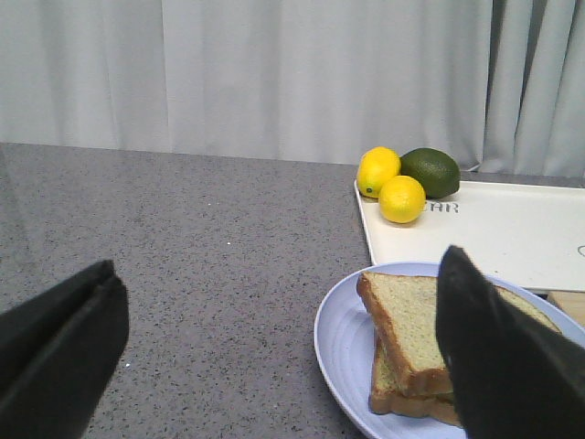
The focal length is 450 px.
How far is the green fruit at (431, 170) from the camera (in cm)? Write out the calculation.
True size: about 8.3 cm
Endpoints: (410, 151), (454, 191)
Size in the image = sqrt((454 - 410)^2 + (191 - 151)^2) = 59 px
Distance = focal length * true size / size in the image = 450 * 8.3 / 59 = 63.3 cm
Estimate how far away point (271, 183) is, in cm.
68.0
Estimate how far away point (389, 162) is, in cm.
62.4
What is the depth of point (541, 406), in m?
0.070
